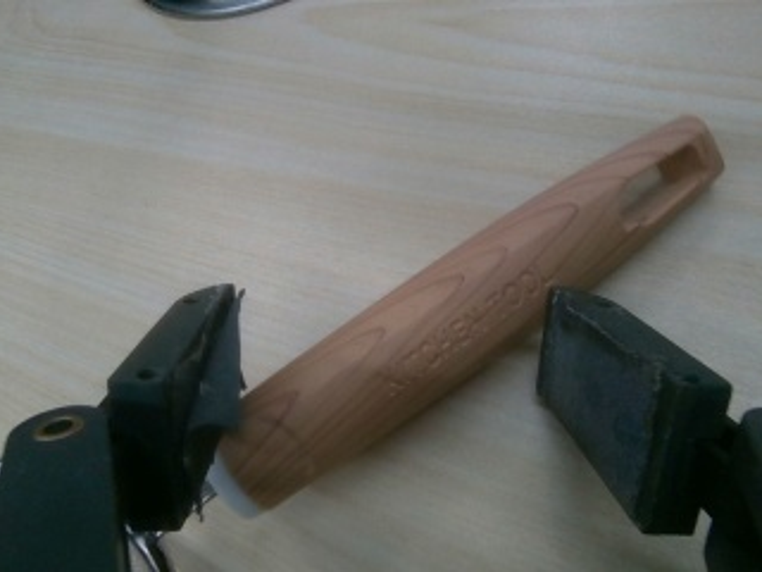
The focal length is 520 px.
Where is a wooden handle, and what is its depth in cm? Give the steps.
Location: (408, 351)
Edges: (437, 260), (497, 346)
Span in the image = sqrt((497 - 437)^2 + (346 - 260)^2) = 105 px
Actual span ≈ 2.1 cm
Depth = focal length * actual span / span in the image = 520 * 2.1 / 105 = 10.4 cm
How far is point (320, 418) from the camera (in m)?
0.099
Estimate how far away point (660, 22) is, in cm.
13.8
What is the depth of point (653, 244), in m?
0.117
